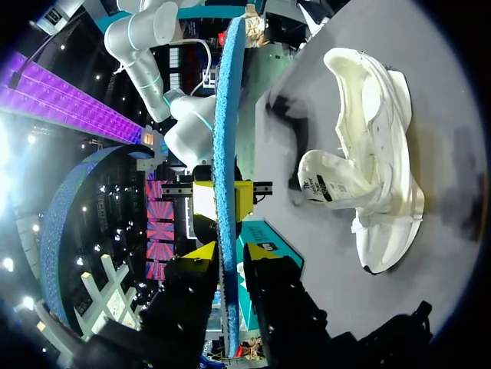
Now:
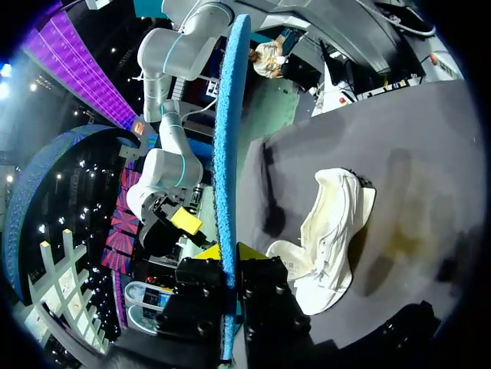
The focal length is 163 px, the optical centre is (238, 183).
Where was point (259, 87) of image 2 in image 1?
[252, 62]
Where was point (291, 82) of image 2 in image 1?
[280, 45]
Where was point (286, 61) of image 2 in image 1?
[266, 24]
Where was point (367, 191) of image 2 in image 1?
[395, 75]
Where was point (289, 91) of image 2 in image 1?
[281, 56]
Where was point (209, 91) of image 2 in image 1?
[205, 83]
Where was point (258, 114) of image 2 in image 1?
[259, 88]
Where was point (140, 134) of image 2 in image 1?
[152, 144]
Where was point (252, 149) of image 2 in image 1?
[259, 110]
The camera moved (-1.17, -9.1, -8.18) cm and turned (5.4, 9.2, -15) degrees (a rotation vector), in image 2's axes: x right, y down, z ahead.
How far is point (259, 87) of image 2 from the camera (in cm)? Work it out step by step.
Same point in image 1: (252, 62)
Lens distortion: too large to triangulate
Estimated depth ~ 389.1 cm
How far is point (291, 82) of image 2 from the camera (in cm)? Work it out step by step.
Same point in image 1: (280, 45)
Lens distortion: too large to triangulate
Estimated depth ~ 227.6 cm
